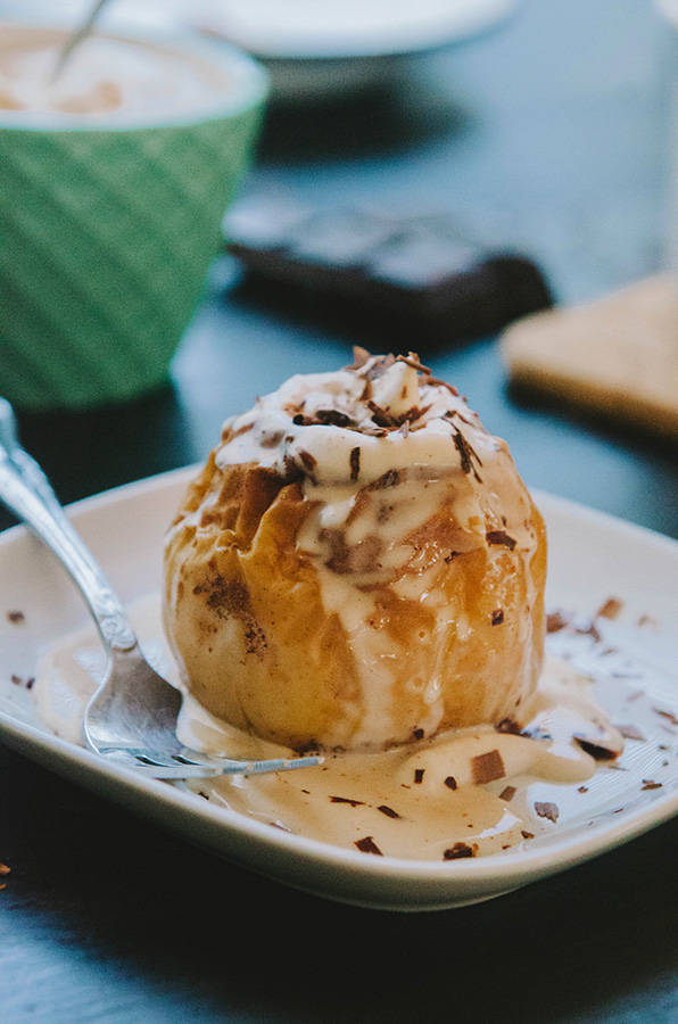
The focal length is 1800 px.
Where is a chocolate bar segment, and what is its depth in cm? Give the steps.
Pixel: (382, 274)
Endpoints: (228, 247), (551, 304)
Size in the image = sqrt((551 - 228)^2 + (304 - 247)^2) = 328 px
Physical size ≈ 9.5 cm
Depth = focal length * physical size / size in the image = 1800 * 9.5 / 328 = 52.1 cm
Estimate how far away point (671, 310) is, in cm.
51.1
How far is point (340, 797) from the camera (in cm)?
28.5
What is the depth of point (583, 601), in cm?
35.3
